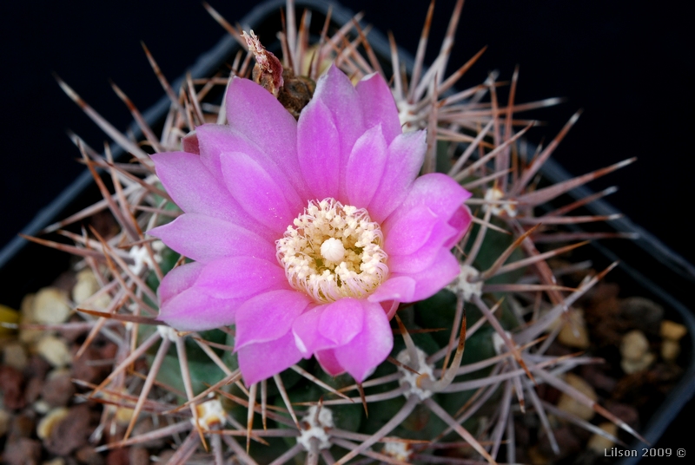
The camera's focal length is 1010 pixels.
### Range to the flower center? Give it in cm. Roughly is fine.
15

### What distance is the flower petal at [328, 132] from the camera at? Give it in cm. Roughly is fine.
14

